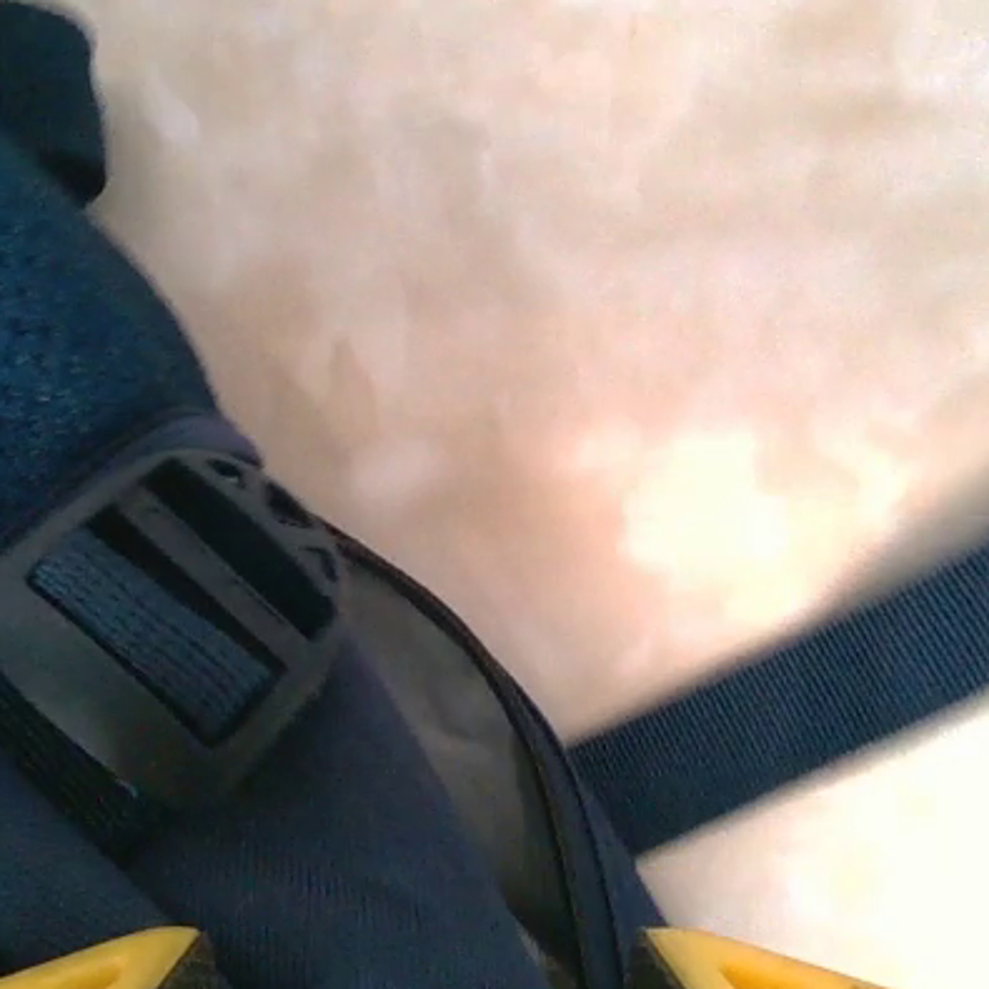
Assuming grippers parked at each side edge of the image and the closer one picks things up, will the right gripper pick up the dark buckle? no
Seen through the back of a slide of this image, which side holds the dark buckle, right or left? right
